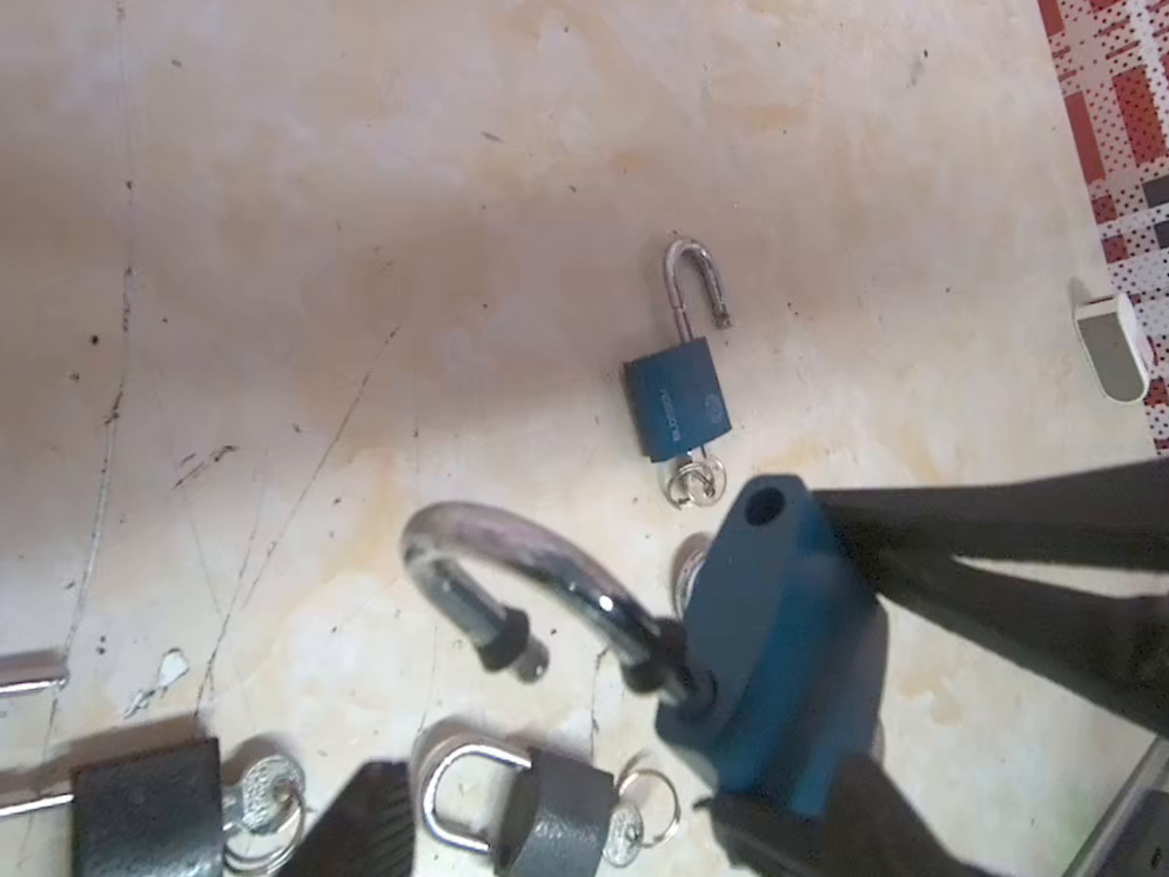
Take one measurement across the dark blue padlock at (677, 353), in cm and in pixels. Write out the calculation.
Physical size ≈ 9.3 cm
Endpoints: (676, 504), (679, 236)
Apparent size = √((679 - 676)² + (504 - 236)²) = 268 px
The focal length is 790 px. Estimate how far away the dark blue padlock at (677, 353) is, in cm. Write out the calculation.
Distance = focal length × physical size / apparent size = 790 × 9.3 / 268 = 27.4 cm
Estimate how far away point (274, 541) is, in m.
0.203
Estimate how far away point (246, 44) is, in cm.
22.1
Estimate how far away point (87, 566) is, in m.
0.179
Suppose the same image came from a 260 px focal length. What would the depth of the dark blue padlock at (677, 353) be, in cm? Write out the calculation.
Distance = focal length × physical size / apparent size = 260 × 9.3 / 268 = 9.0 cm
